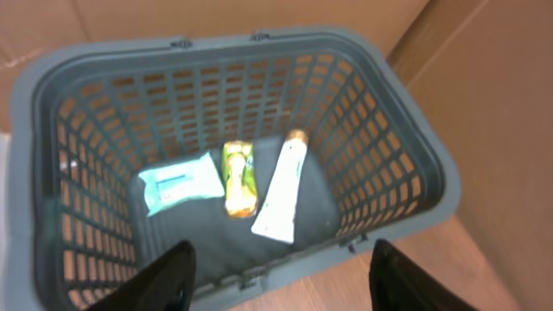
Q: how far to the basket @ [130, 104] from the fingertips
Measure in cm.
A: I'd put it at 35.8 cm.
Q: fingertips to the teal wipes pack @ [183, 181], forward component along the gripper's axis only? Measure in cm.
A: Still 34.4 cm.
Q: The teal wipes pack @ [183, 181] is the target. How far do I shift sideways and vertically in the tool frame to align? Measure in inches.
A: Move 6.4 in to the left and 7.1 in down.
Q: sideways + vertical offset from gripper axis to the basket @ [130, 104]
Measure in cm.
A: The alignment correction needed for the basket @ [130, 104] in gripper coordinates is 19.8 cm to the left and 3.1 cm down.
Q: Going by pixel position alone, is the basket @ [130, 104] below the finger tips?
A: No.
